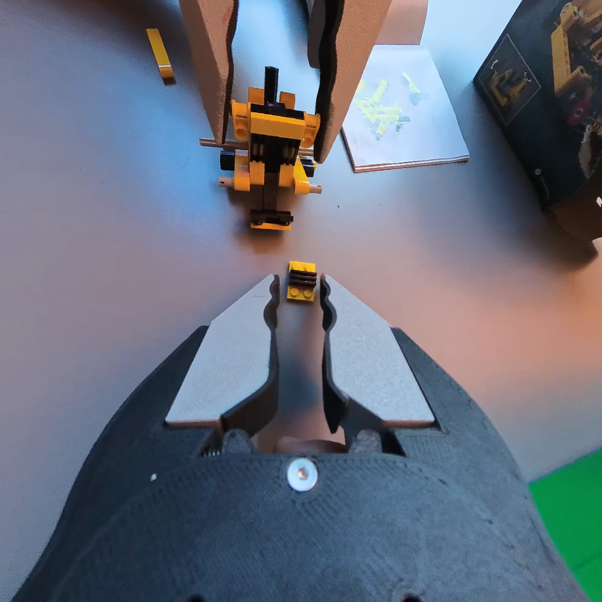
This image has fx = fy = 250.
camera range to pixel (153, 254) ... 15 centimeters.
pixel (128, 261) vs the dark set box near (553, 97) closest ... Pixel (128, 261).
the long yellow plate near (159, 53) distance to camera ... 17 centimeters.
